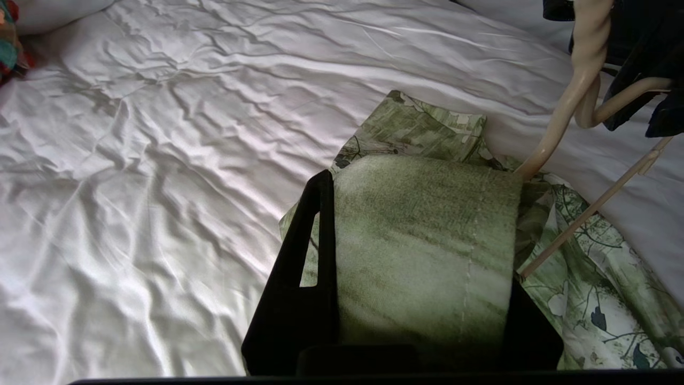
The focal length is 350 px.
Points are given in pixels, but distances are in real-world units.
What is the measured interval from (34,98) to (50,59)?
97mm

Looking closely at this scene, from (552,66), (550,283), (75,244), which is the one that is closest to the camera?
(550,283)

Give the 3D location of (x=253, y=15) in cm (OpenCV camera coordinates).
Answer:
(-15.9, -32.8, 61.9)

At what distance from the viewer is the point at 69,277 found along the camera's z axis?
395 millimetres

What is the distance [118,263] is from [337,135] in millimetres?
312

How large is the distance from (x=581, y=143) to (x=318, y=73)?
38.8 cm

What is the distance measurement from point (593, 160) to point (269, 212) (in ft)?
1.402

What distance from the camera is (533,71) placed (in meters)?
0.527

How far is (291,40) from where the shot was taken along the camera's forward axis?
1.907 ft

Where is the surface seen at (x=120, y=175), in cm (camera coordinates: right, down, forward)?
(-29.8, -3.1, 46.4)

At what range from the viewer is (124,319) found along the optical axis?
37.0cm

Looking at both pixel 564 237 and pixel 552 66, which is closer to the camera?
pixel 564 237

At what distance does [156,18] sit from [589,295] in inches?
31.28

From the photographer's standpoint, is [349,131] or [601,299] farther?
[349,131]

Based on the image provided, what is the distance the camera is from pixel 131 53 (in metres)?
0.597

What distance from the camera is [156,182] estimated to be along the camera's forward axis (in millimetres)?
455

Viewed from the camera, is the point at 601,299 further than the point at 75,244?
No

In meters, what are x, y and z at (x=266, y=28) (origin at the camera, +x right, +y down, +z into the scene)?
(-0.131, -0.295, 0.600)

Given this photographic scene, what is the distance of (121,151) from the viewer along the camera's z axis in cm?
48.7

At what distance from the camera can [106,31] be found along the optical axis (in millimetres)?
627

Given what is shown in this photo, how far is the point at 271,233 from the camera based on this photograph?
1.350ft

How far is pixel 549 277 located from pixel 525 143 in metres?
0.196

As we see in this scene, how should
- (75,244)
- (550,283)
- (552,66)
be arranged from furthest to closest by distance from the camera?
1. (552,66)
2. (75,244)
3. (550,283)
